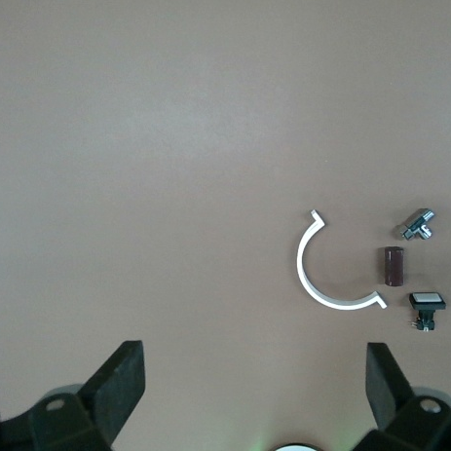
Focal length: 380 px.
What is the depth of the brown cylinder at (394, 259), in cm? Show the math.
True size ≈ 6.3 cm
Opposite edges: (394, 246), (394, 285)
Size in the image = 285 - 246 = 39 px
Depth = focal length × true size / size in the image = 380 × 6.3 / 39 = 61.4 cm
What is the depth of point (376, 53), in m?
0.583
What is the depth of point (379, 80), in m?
0.589
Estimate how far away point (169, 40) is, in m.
0.607
